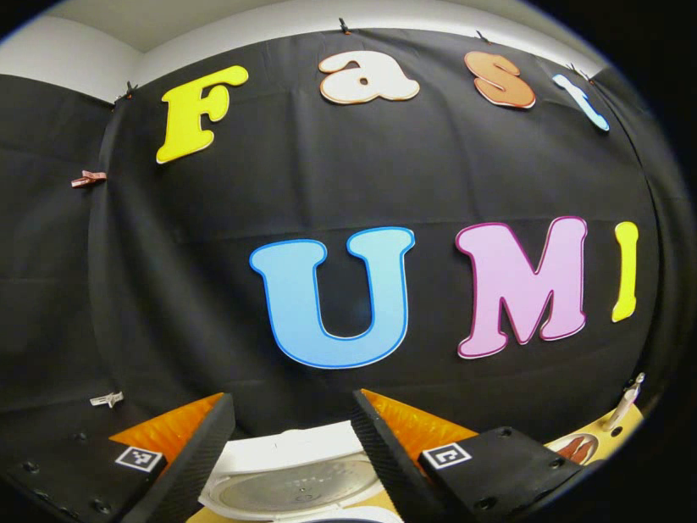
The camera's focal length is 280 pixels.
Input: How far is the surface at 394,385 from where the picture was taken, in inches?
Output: 19.8in
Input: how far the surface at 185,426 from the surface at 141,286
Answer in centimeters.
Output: 64.2cm
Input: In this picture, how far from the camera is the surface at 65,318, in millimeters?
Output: 390mm
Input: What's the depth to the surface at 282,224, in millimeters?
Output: 536mm
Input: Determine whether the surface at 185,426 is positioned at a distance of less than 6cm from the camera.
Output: no
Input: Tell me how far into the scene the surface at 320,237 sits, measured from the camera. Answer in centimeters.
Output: 53.0cm
